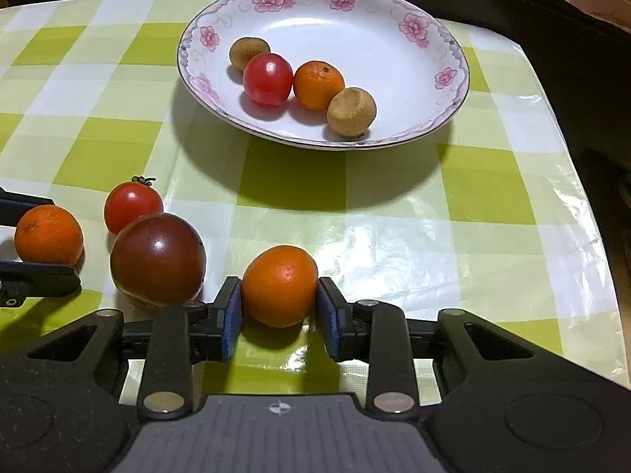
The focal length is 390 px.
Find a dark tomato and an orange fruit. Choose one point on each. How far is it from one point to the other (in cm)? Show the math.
Dark tomato: at (158, 260), depth ≈ 14.2 cm
Orange fruit: at (280, 286), depth ≈ 13.2 cm
Offset in the image plane ≈ 4.6 cm
Depth offset = 14.2 - 13.2 = 1.0 cm
Total distance = √(offset in the image plane² + depth offset²) = √(4.6² + 1.0²) = 4.7 cm
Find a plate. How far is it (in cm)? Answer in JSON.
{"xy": [457, 58], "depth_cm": 22.6}
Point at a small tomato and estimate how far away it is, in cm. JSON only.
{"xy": [133, 207], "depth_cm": 17.3}
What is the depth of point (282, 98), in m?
0.221
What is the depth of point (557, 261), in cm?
17.4
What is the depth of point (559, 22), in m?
0.276
